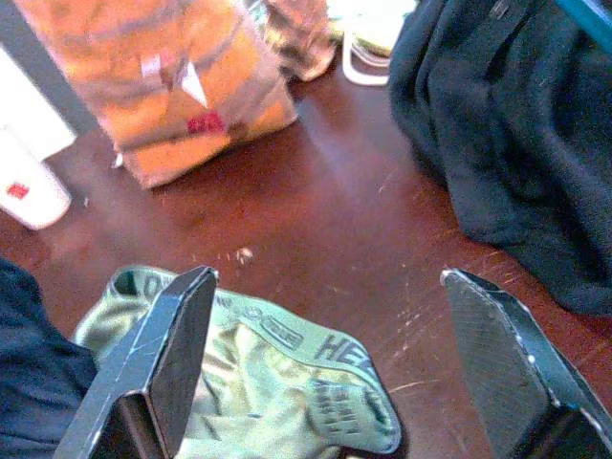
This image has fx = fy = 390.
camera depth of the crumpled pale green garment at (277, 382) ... 0.248 meters
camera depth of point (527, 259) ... 0.258 meters
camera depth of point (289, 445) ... 0.199 meters
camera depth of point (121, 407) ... 0.063 meters
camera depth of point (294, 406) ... 0.208 meters
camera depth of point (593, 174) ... 0.209 meters
